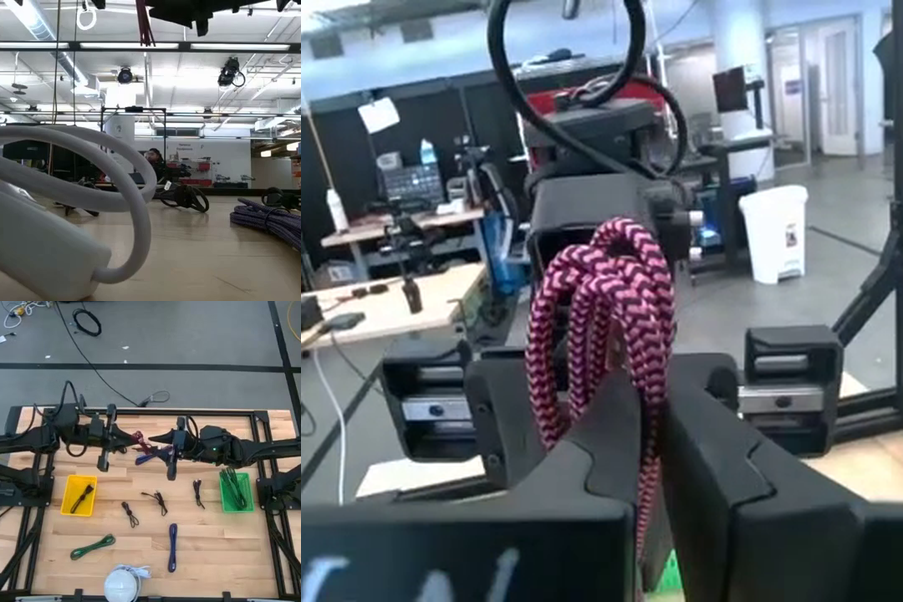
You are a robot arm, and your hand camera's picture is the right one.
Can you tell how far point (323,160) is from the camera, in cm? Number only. 427
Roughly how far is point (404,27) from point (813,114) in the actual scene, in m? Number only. 3.76
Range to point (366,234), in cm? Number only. 393
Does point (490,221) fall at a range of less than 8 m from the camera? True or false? true
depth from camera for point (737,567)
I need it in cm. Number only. 6
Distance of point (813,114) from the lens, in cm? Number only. 515
